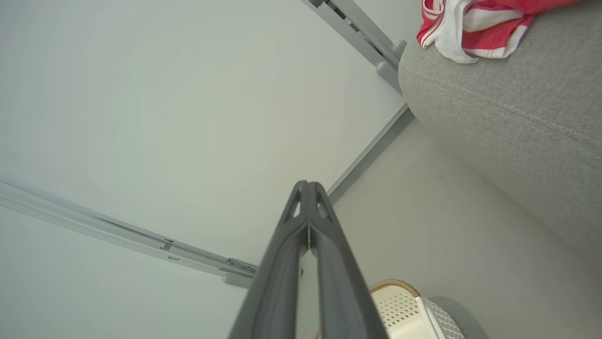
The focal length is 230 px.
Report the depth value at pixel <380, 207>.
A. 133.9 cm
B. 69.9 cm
B

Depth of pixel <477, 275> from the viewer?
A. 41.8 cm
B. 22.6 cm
A

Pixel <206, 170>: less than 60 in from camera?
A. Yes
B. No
A

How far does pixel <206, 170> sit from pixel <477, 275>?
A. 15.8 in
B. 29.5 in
B

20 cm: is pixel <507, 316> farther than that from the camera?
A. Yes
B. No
A

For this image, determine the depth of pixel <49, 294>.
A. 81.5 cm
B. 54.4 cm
B

